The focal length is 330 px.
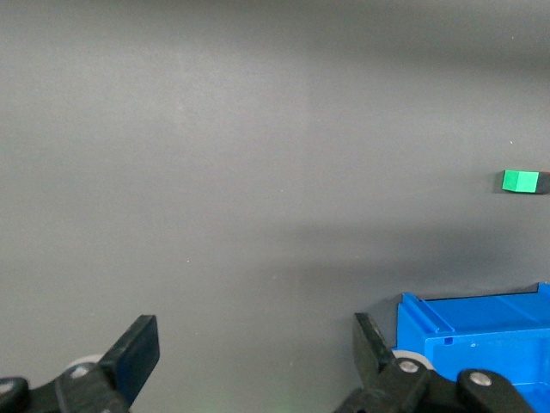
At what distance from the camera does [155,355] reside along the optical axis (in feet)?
0.481

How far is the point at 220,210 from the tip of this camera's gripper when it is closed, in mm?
436

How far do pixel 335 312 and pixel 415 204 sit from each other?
25.1 cm

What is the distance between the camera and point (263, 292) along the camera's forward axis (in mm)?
620

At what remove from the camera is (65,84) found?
0.533 meters

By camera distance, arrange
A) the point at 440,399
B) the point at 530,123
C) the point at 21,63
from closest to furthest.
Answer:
1. the point at 440,399
2. the point at 21,63
3. the point at 530,123

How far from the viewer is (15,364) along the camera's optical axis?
624 mm

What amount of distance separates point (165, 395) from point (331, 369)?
33.2cm

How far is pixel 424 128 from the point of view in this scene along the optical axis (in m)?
0.576

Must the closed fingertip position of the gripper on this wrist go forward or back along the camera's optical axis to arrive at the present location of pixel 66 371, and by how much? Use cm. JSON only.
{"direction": "back", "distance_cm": 5.8}

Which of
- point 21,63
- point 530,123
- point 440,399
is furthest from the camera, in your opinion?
point 530,123

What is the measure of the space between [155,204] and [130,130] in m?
0.130

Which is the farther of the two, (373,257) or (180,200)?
(373,257)

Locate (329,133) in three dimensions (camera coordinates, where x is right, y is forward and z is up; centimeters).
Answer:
(8.9, 56.9, 13.0)

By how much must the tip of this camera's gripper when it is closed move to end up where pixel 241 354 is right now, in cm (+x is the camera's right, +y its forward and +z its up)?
(-6.1, 47.8, -21.8)

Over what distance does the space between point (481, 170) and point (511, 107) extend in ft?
0.386

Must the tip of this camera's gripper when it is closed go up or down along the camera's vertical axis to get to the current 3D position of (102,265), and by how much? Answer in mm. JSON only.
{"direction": "down", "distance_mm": 37}

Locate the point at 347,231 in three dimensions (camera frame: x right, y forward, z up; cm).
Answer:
(12.7, 60.5, -3.8)

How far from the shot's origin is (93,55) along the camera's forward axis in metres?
0.527

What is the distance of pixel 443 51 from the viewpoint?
552 millimetres

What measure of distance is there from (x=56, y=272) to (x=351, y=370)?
0.587 meters

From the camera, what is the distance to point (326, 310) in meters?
0.633

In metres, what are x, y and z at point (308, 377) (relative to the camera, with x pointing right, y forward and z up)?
(0.062, 0.660, -0.332)

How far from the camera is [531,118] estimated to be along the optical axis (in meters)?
0.581

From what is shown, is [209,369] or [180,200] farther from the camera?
[209,369]

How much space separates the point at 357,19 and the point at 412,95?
15.3 cm
